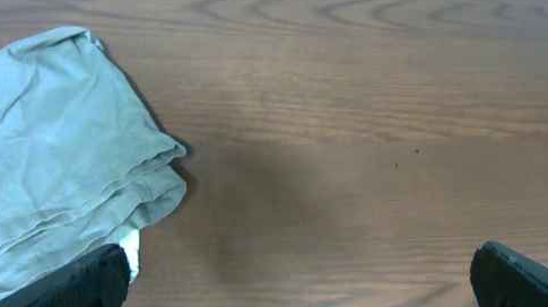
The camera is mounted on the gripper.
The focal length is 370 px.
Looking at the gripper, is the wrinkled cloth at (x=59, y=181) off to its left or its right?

left

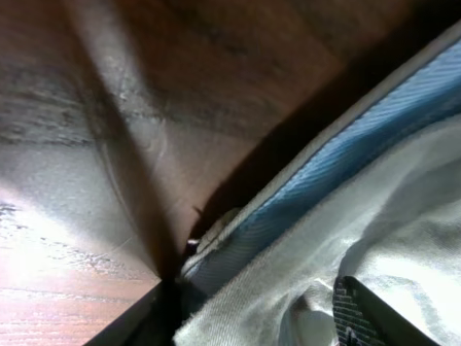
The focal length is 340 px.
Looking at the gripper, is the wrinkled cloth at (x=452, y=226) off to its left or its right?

right

